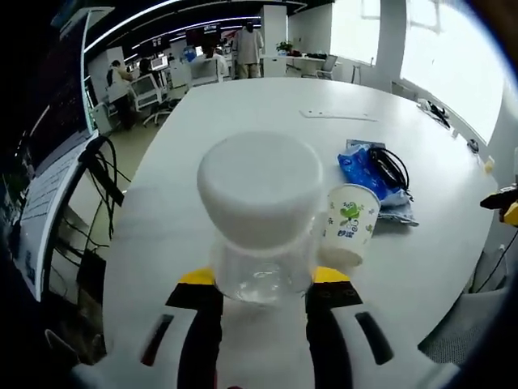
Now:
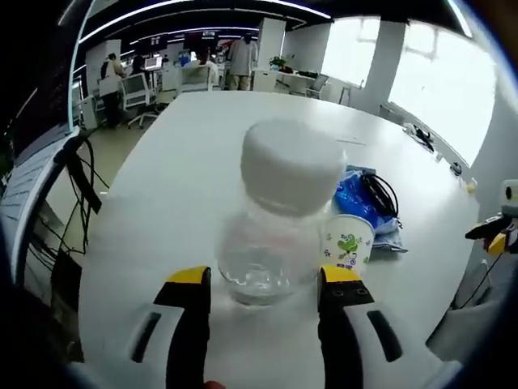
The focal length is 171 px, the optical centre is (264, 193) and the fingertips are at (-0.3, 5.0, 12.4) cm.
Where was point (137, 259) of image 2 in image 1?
[158, 251]
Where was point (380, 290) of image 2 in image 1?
[386, 264]
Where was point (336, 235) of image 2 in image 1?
[339, 203]
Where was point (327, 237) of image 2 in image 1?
[330, 206]
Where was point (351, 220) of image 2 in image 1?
[354, 189]
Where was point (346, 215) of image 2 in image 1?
[349, 185]
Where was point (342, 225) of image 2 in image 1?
[345, 194]
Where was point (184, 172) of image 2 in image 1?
[200, 160]
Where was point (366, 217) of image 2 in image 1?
[371, 188]
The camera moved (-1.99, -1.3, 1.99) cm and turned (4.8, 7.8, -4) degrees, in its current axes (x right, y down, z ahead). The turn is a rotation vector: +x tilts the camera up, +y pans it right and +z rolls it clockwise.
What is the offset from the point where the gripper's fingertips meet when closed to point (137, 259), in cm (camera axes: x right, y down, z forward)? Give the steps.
In image 1: (158, 251)
Lens distortion: too large to triangulate
Depth: about 16.5 cm
Right of the camera: about -16.6 cm
Down from the camera: about 8.7 cm
From the fingertips = (right, down, depth) - fingertips = (-16.6, 8.7, 16.5) - (-0.3, 5.0, 12.4) = (-16.3, 3.7, 4.1) cm
Would closing now pinch that exact spot? no
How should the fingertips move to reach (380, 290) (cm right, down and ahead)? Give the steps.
In image 1: (386, 264)
Lens distortion: too large to triangulate
Depth: about 17.1 cm
Right of the camera: about 16.5 cm
Down from the camera: about 13.8 cm
From the fingertips = (right, down, depth) - fingertips = (16.5, 13.8, 17.1) - (-0.3, 5.0, 12.4) = (16.8, 8.8, 4.7) cm
Would closing now pinch that exact spot? no
